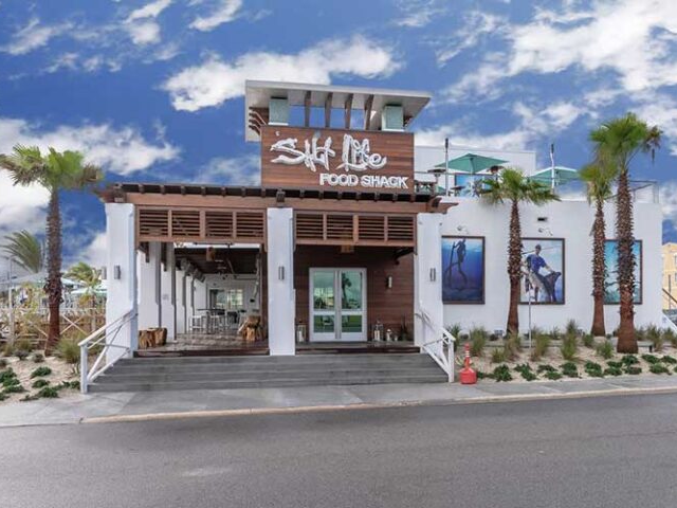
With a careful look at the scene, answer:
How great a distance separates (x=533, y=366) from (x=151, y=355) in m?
9.52

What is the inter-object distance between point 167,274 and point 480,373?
11805 millimetres

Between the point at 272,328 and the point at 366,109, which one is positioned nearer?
the point at 272,328

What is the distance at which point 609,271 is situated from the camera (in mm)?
22794

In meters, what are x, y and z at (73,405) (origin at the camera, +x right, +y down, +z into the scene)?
(-4.98, 2.86, 12.12)

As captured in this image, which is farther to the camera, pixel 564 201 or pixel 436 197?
pixel 564 201

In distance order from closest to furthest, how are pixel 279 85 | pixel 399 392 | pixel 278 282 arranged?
1. pixel 399 392
2. pixel 278 282
3. pixel 279 85

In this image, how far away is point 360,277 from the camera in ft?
65.2

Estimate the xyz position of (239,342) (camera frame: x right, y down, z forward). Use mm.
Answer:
(-2852, 2549, 18493)

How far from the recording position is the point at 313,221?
1647 cm

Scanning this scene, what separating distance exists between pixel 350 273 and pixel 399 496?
1397 cm

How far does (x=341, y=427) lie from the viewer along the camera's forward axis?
9.96m

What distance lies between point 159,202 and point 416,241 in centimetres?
656

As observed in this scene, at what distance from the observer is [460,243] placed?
2168 cm

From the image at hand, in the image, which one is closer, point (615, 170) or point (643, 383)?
point (643, 383)

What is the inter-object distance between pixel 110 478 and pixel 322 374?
7903mm

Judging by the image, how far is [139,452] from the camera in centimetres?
838

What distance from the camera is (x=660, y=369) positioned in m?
16.1

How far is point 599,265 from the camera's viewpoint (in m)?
20.4

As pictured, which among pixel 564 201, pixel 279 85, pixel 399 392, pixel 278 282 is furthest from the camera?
pixel 564 201

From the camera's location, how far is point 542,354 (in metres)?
16.9

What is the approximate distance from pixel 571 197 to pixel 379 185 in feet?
27.9

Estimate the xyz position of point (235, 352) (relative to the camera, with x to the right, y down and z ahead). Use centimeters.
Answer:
(-252, 242, 1567)
